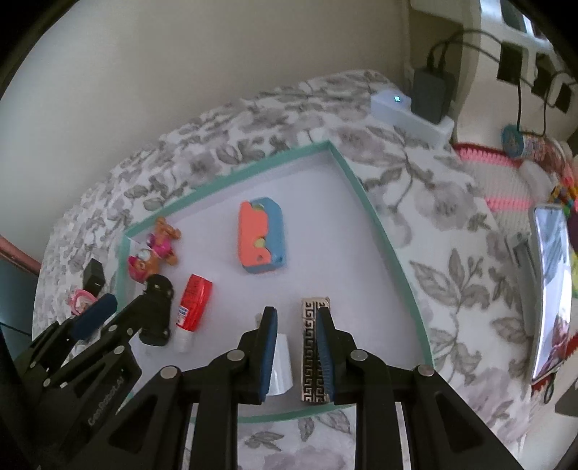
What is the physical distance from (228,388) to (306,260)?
143 millimetres

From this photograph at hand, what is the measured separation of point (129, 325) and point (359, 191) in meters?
0.21

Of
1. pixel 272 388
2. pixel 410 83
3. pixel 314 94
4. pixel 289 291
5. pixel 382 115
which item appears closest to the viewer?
pixel 272 388

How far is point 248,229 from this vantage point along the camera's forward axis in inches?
7.70

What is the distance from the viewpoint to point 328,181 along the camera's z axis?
22.2 centimetres

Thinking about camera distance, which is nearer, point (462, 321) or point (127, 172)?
point (462, 321)

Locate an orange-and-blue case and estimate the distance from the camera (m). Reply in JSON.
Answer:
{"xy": [262, 235], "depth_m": 0.190}

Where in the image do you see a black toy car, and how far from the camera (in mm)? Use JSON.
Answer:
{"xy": [160, 310], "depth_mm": 193}

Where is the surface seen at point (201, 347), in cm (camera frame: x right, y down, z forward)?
(-8.6, 8.7, 18.5)

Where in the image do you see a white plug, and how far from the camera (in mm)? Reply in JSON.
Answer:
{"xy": [282, 365], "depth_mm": 134}

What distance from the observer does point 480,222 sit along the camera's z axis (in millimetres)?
167

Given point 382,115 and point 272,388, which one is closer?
point 272,388

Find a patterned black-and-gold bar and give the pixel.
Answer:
[313, 351]

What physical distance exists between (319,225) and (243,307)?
101 mm

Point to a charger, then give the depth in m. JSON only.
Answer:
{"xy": [431, 95], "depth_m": 0.161}

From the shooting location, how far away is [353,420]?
0.13 meters

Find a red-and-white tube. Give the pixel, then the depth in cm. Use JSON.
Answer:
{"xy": [192, 307], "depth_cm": 18.0}

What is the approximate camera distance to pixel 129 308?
12.8 centimetres

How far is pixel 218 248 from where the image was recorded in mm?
222

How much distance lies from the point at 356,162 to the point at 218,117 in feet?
0.95

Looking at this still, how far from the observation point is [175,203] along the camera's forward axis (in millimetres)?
231

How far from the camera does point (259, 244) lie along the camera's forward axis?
0.618ft

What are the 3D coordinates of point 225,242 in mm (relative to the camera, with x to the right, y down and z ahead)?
(-71, -13, 223)
